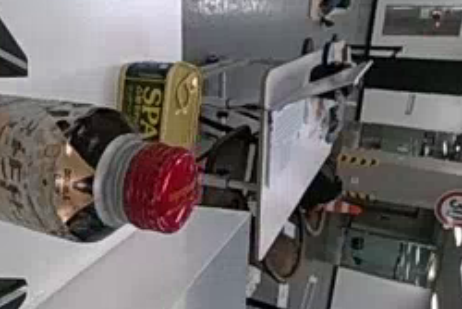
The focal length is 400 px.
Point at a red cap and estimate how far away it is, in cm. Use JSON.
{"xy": [161, 176], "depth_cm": 15.8}
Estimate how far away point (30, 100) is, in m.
0.190
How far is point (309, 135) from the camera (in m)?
1.631
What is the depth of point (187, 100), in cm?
34.7
